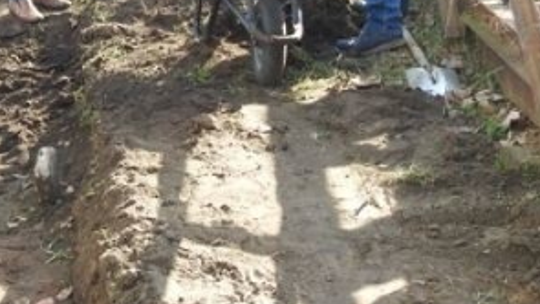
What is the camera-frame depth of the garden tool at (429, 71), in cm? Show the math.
Edges: (403, 36), (459, 89)
Real span parallel to the image plane: about 38.6 cm
Apparent span = sqrt((459 - 403)^2 + (89 - 36)^2) = 77 px
Focal length: about 1440 px
Distance = focal length * real span / apparent span = 1440 * 38.6 / 77 = 721.9 cm
